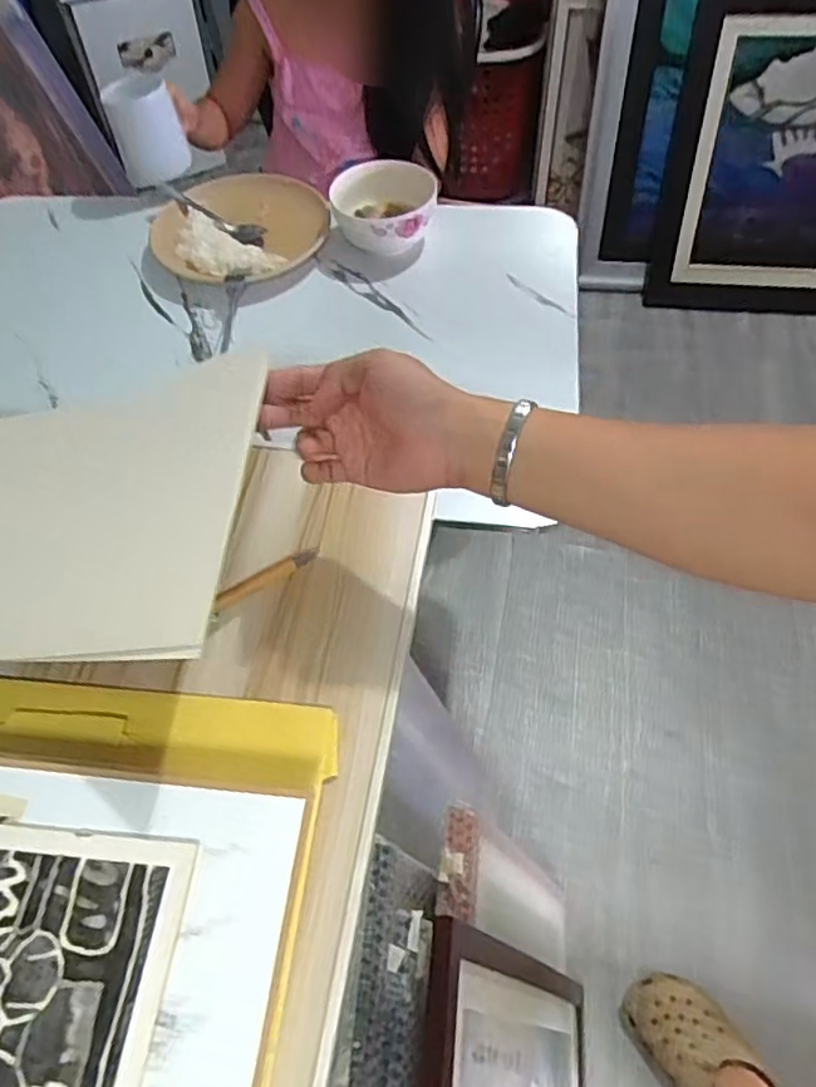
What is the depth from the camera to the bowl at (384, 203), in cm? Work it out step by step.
Edge pixels: (329, 203), (437, 203)
Actual size parallel to the image plane ≈ 13.0 cm
Size in the image = 437 − 329 = 108 px
Focal length ≈ 720 px
Distance = focal length × actual size ÷ size in the image = 720 × 13.0 ÷ 108 = 86.7 cm
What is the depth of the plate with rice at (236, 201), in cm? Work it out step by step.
Edge pixels: (148, 235), (330, 221)
Actual size parallel to the image plane ≈ 22.3 cm
Size in the image = √((330 − 148)² + (235 − 221)²) = 183 px
Distance = focal length × actual size ÷ size in the image = 720 × 22.3 ÷ 183 = 87.7 cm
